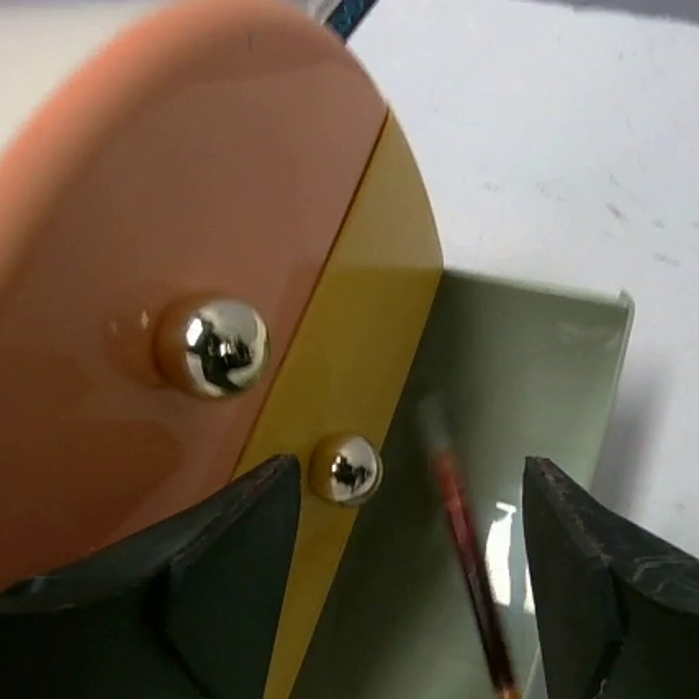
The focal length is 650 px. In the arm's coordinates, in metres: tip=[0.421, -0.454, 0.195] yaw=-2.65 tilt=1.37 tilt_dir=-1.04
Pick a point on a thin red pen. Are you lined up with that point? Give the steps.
Thin red pen: pixel (431, 413)
Where the gripper would land if it went straight down: (491, 603)
Gap right in the image ≈ -0.021 m
Gap up in the image ≈ 0.082 m
Image right, in the arm's axes = (cos(yaw), sin(yaw)) = (cos(-2.65), sin(-2.65)) = (-0.882, -0.472)
Image up, in the arm's axes = (-sin(yaw), cos(yaw)) = (0.472, -0.882)
Move = gap right · image right + gap up · image up = -0.021 · (-0.882, -0.472) + 0.082 · (0.472, -0.882) = (0.057, -0.062) m
Target = tip + move = (0.421, -0.454) + (0.057, -0.062) = (0.478, -0.516) m
Length of the move = √(0.057² + (-0.062)²) = 0.084 m
Lined up (within 0.02 m)? 0.084 ≥ 0.02, so no
